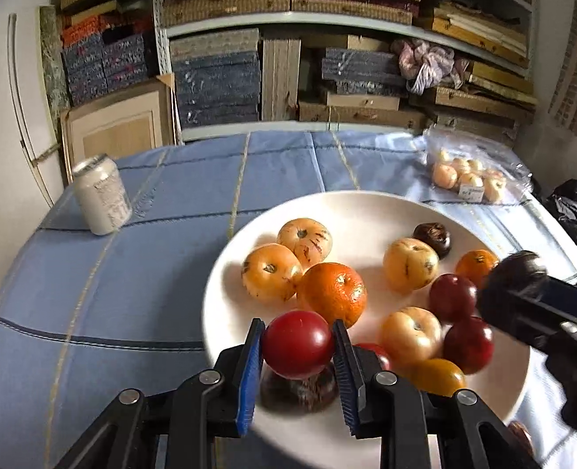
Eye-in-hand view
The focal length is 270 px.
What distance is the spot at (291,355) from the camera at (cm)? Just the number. 9.7
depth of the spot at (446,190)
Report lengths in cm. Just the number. 35.3
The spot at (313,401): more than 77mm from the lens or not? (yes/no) Yes.
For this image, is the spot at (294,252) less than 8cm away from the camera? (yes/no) No.
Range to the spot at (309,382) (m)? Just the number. 0.135
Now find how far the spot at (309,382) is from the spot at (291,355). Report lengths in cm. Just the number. 5.4
